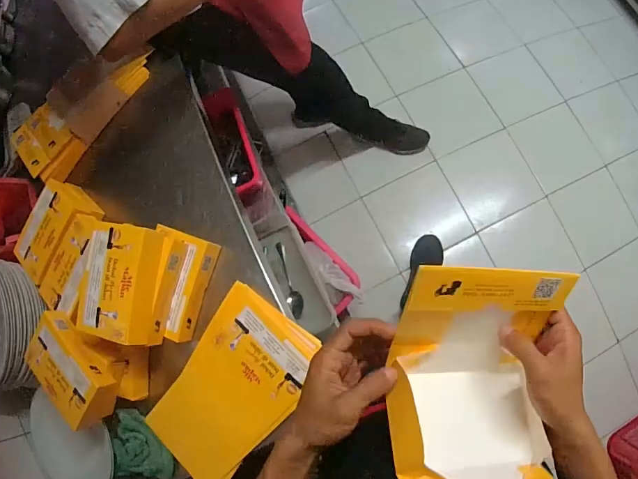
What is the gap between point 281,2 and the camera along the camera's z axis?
0.815 meters

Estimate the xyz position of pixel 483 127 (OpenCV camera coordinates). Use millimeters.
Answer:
(584, -424, 1449)

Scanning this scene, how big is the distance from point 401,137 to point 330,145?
0.851 ft

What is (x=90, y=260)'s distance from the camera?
0.544 m

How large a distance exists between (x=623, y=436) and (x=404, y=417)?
1344 millimetres

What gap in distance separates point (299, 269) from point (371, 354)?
0.617 metres

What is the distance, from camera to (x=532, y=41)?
1483mm

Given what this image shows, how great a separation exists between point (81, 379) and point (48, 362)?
0.080 metres

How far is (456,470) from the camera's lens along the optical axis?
1.087ft

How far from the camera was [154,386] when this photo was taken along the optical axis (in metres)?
0.658

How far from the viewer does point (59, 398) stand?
529 millimetres

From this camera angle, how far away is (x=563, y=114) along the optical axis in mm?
1404

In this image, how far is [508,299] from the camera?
0.334 m

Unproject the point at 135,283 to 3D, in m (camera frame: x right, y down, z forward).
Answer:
(-0.245, 0.052, 0.529)

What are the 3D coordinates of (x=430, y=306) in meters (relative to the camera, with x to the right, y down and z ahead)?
(0.090, 0.054, 0.335)

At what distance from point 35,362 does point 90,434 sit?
179 millimetres

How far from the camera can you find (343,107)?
1.536 m
